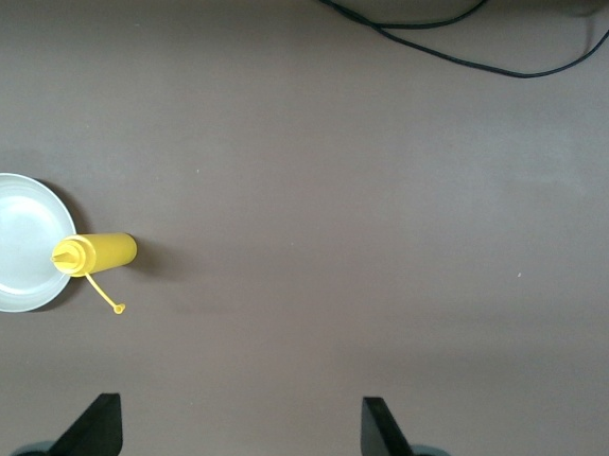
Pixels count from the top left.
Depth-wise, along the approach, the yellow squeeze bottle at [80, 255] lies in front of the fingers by 0.29 m.
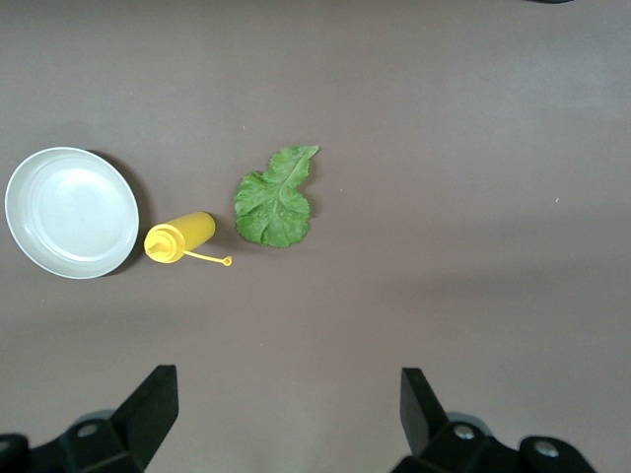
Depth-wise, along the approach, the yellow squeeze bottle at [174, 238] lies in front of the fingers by 0.29 m.
